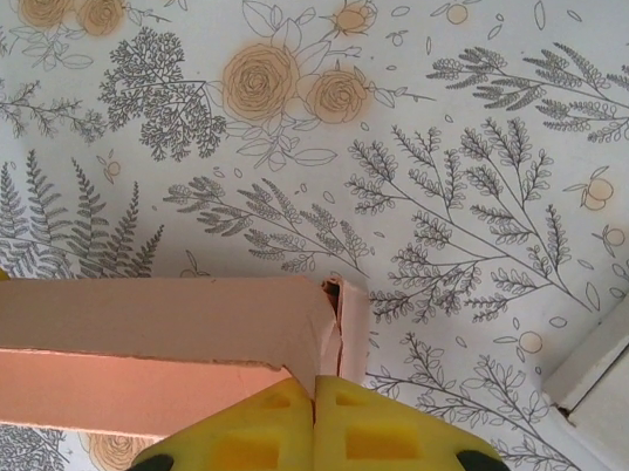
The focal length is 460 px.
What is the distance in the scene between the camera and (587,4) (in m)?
0.195

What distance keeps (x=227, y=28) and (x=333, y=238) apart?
0.122 meters

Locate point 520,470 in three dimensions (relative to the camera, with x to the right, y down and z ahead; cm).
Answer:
(8.6, 9.7, 19.1)

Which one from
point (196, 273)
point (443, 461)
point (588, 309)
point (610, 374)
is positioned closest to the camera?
point (443, 461)

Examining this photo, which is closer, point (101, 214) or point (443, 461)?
point (443, 461)

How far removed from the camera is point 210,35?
0.235 m

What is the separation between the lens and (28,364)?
0.111 meters

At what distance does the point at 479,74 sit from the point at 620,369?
0.130 meters

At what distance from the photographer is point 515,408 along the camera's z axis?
7.58 inches

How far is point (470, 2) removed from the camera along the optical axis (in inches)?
8.11

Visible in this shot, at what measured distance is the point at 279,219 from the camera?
22.1 cm

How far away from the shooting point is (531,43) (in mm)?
199

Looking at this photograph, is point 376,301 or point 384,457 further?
point 376,301

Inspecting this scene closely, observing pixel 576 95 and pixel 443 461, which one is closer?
pixel 443 461

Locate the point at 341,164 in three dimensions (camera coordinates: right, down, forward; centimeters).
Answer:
(1.3, -3.3, 21.5)

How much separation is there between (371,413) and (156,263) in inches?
7.25

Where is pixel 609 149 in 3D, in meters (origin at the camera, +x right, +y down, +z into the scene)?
(0.123, -0.036, 0.190)

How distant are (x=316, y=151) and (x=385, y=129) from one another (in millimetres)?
34

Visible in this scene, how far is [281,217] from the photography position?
22.1 cm

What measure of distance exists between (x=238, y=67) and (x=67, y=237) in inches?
5.17

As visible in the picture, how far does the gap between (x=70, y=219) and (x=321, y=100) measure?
15.1 centimetres

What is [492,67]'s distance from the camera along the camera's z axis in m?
0.202

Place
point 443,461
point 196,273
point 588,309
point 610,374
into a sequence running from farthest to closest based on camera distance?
point 196,273, point 588,309, point 610,374, point 443,461
